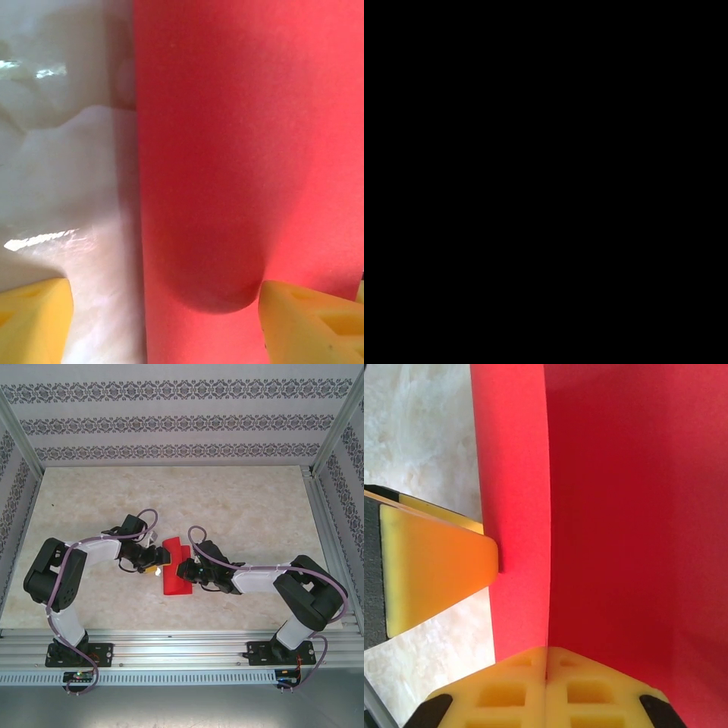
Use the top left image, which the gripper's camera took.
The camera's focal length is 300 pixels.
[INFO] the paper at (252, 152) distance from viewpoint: 79mm
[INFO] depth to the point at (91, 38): 74mm
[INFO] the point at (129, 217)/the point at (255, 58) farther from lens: the point at (129, 217)
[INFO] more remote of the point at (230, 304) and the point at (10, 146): the point at (230, 304)
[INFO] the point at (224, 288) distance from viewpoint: 96mm
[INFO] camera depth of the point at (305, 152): 81mm
